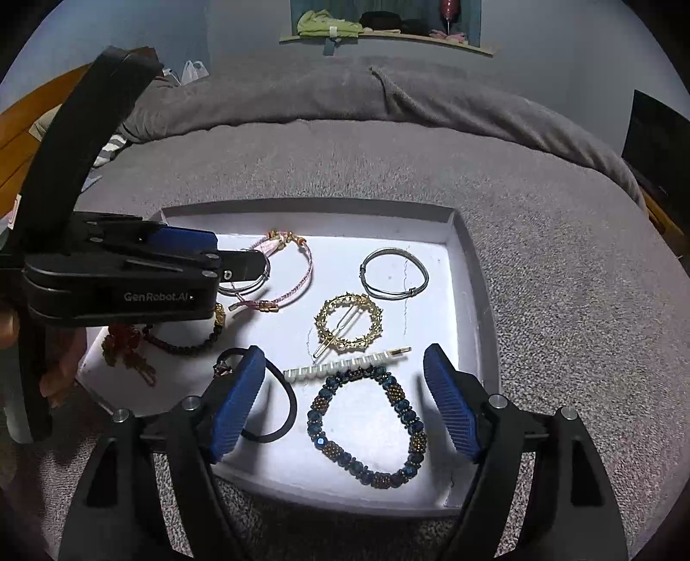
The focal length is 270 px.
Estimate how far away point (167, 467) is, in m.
0.097
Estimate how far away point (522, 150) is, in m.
0.397
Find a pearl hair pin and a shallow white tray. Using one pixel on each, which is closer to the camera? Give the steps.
Pearl hair pin: at (307, 373), depth ≈ 13.9 cm
Shallow white tray: at (288, 470), depth ≈ 10.3 cm
Compare the depths: 10.3 < 13.9
Closer to the camera: shallow white tray
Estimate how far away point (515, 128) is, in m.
0.415
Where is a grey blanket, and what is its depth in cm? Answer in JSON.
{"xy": [291, 88], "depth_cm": 50.4}
